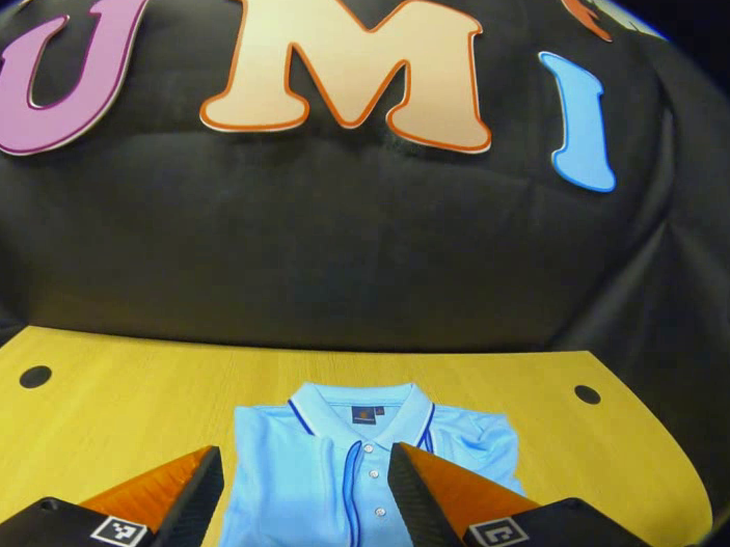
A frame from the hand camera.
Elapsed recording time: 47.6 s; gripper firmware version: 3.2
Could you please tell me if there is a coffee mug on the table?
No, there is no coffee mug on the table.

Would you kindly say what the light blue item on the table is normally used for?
Wearing on the upper body

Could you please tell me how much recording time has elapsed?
The elapsed recording time is 47.6 s.

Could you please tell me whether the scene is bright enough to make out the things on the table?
Yes, the table area is brightly lit and easy to make out.

Please tell me the depth of the black cloth wall at (291, 249) as seen from the camera. Measure in cm.
Approximately 38 centimetres

